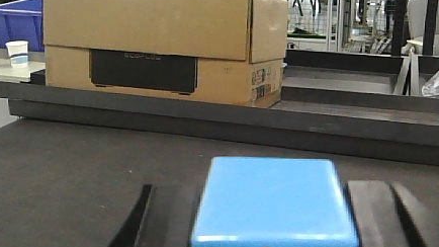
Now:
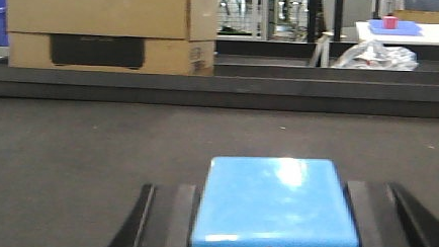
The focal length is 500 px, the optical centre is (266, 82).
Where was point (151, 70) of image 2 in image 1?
[204, 97]
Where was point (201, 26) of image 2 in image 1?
[267, 43]
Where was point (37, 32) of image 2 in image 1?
[77, 47]
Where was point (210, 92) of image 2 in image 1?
[274, 127]
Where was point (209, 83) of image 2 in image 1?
[275, 118]
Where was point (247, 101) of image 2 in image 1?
[319, 141]
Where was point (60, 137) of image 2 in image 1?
[87, 182]
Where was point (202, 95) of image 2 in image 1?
[264, 130]
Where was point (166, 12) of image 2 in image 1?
[223, 27]
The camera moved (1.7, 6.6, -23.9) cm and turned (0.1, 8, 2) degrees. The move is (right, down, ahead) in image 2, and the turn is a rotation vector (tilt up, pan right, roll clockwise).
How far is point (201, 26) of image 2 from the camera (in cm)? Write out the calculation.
Same point in image 1: (267, 43)
Lens distortion: small
Without the rotation = (267, 43) rotated by (-0.1, -8, -2) degrees = (195, 45)
Shift in y = 45 - 26 = 19 px
Pixels from centre = 45 - 82 = -37 px
Depth = (focal length * move down - pixels from centre * move ahead) / shift = (500 * 6.6 - (-37) * (-23.9)) / 19 = (3300 - 884.3) / 19 = 2415.7 / 19 = 127.1 cm
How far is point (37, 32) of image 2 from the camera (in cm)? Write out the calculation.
Same point in image 1: (77, 47)
Lens distortion: small
Without the rotation = (77, 47) rotated by (-0.1, -8, -2) degrees = (-9, 54)
Shift in x = -9 - 37 = -46 px
Pixels from centre = -9 - 266 = -275 px
Depth = (focal length * move right - pixels from centre * move ahead) / shift = (500 * 1.7 - (-275) * (-23.9)) / (-46) = (850 - 6572.5) / (-46) = -5722.5 / (-46) = 124.4 cm
